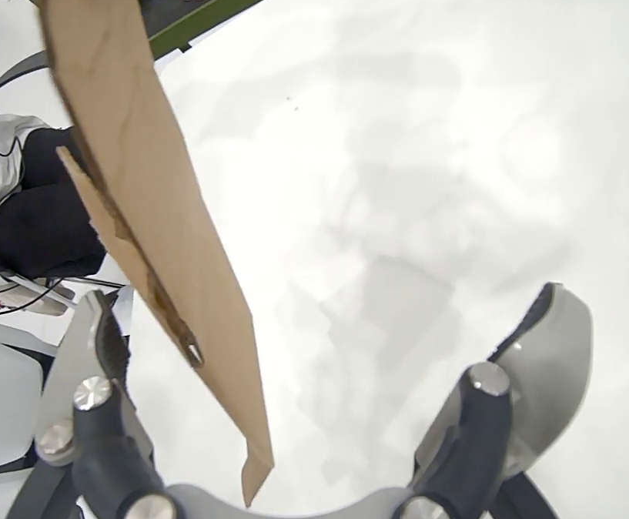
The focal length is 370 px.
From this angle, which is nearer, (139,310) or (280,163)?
(280,163)

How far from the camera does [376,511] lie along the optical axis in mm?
60

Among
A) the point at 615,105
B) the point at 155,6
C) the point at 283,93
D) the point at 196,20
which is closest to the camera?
the point at 615,105

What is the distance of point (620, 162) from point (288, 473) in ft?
1.15

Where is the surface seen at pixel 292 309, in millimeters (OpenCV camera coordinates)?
(-24, 45, 348)

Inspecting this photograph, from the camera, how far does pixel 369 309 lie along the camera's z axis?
313mm

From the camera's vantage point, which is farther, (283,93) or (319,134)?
(283,93)

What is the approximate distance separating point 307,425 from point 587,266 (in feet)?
0.80

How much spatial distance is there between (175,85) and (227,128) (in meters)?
0.16

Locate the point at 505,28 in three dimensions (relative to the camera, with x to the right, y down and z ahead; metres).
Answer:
(0.172, -0.211, 0.326)

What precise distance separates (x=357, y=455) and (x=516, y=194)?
0.24 metres

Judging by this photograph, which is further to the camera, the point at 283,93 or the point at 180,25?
the point at 180,25

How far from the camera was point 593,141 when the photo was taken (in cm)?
26.8

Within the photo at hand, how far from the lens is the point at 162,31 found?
0.83 m

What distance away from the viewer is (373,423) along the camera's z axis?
28.3 cm

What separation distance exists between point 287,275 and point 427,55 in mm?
254

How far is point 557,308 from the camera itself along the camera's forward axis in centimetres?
8.4

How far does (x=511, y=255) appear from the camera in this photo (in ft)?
0.90

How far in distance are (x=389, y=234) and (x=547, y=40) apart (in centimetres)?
21.3

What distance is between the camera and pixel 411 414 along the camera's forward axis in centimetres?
27.3

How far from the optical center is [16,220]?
67.6 cm

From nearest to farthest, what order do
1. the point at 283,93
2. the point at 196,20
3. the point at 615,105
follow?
the point at 615,105, the point at 283,93, the point at 196,20

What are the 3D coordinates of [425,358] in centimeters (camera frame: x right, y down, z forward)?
(8.3, 7.4, 28.0)
